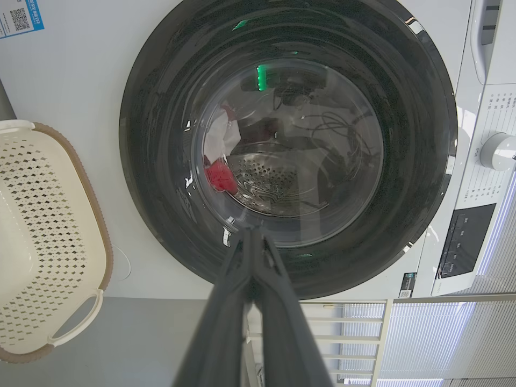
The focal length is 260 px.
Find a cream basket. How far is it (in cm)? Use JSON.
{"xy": [2, 236], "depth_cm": 39.3}
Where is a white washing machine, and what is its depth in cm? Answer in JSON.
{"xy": [77, 81], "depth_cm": 36.8}
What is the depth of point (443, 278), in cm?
46.9
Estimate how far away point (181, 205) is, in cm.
40.3
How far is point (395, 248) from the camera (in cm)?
39.2
